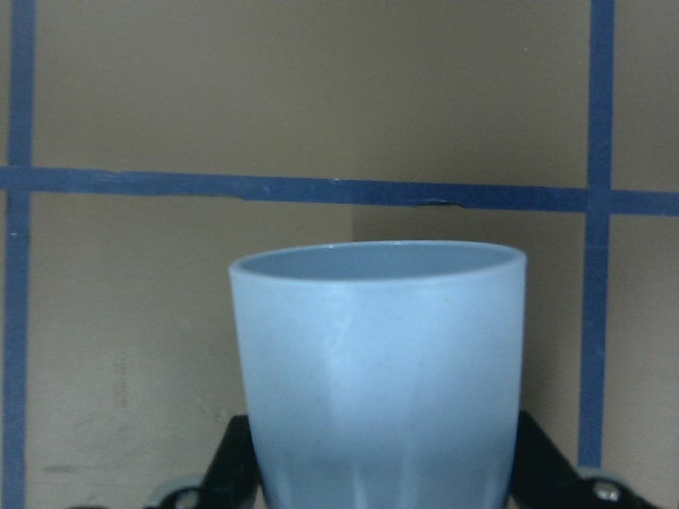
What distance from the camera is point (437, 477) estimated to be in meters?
0.128

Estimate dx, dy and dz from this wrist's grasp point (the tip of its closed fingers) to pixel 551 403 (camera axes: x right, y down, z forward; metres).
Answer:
(0.074, 0.003, 0.042)

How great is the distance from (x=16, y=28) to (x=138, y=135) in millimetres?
66

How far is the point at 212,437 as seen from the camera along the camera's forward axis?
202 mm

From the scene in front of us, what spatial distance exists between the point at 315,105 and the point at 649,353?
0.558ft

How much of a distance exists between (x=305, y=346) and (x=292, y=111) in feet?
0.362

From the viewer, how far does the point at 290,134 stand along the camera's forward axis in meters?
0.200

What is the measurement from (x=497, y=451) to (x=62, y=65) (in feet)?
0.701

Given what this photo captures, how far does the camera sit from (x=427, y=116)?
7.87 inches

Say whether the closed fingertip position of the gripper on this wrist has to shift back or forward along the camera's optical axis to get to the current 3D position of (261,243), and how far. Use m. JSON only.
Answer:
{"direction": "forward", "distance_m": 0.040}

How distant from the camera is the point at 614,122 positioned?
200mm

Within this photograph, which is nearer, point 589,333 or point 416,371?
point 416,371

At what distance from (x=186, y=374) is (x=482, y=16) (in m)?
0.189

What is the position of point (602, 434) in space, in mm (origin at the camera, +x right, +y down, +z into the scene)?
(107, 73, 202)

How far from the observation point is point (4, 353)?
0.661 feet

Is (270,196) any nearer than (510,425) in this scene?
No

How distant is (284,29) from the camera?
0.199m

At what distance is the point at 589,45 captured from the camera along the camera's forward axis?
19.9 cm

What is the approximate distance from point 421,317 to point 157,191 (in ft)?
0.426

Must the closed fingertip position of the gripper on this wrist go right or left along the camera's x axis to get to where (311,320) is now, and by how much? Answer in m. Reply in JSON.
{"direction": "left", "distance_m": 0.020}

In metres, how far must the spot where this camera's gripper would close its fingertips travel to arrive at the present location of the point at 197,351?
0.084

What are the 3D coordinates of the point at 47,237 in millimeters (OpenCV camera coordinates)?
(-120, -8, 201)

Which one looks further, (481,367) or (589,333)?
(589,333)

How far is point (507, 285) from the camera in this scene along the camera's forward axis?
138 mm

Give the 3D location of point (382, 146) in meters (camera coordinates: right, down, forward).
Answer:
(0.017, -0.044, 0.200)
